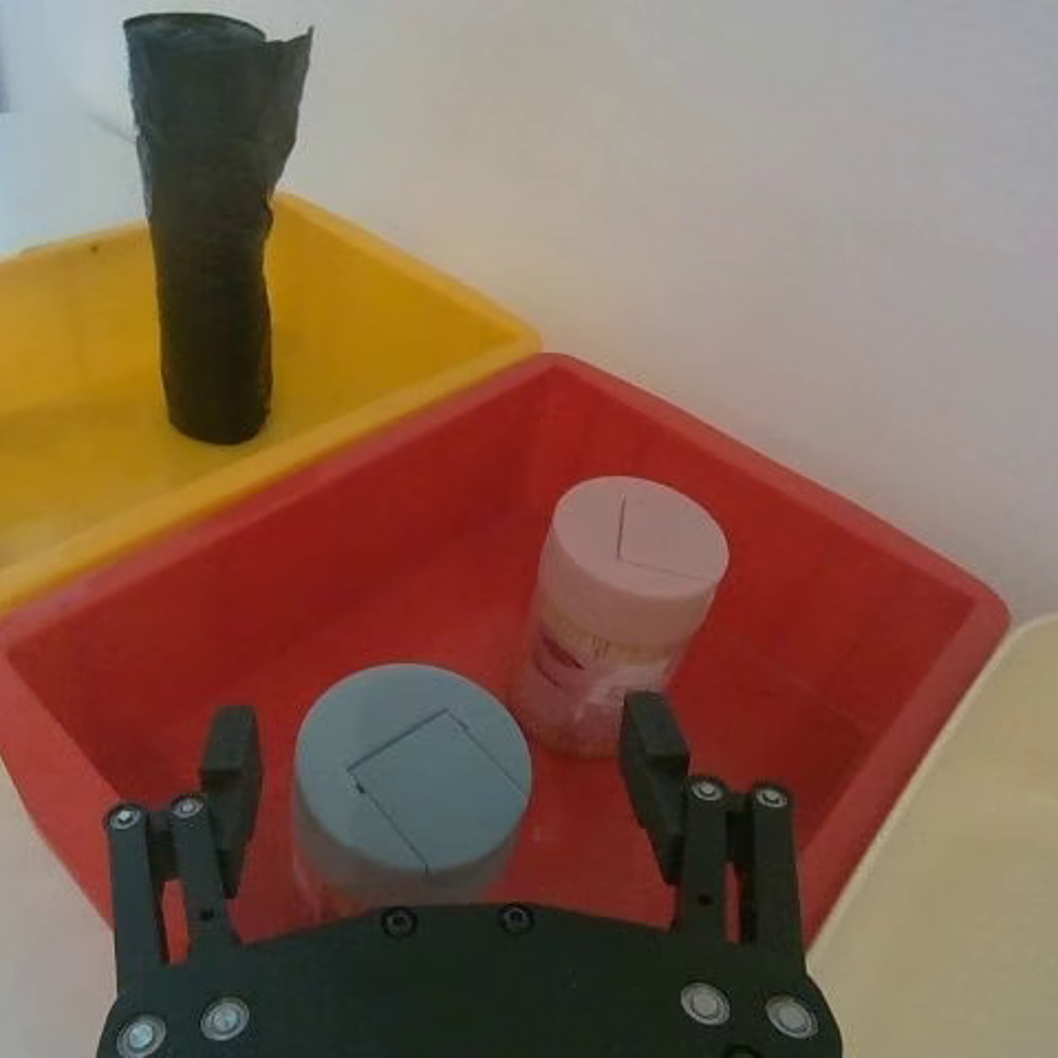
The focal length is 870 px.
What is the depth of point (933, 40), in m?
0.274
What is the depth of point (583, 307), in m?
0.411
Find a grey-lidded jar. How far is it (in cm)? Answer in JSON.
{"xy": [411, 781], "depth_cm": 17.7}
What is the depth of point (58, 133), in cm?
63.3
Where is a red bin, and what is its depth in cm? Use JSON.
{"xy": [137, 607], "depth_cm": 23.5}
